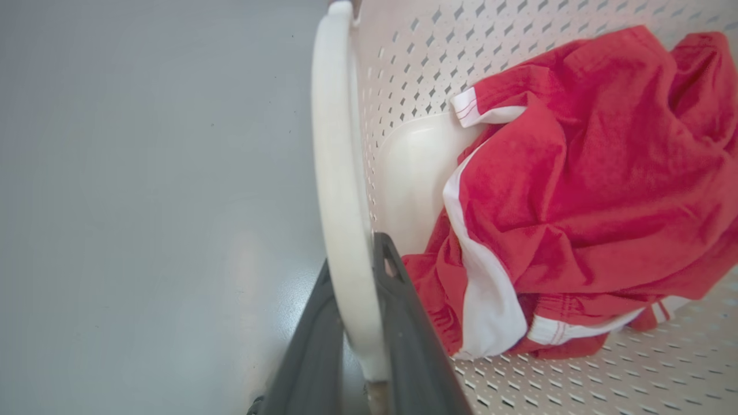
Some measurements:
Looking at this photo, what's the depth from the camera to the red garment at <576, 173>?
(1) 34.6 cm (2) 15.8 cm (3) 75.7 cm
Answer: (2) 15.8 cm
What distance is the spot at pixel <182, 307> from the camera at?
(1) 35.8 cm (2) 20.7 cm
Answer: (1) 35.8 cm
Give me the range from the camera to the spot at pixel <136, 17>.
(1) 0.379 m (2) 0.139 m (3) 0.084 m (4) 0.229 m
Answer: (1) 0.379 m
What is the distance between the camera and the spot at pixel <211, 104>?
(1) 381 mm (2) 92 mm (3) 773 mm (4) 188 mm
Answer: (1) 381 mm
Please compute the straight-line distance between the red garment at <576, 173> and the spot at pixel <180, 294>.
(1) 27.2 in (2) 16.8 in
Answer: (2) 16.8 in
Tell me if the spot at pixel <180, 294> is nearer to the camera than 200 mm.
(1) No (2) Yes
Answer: (1) No
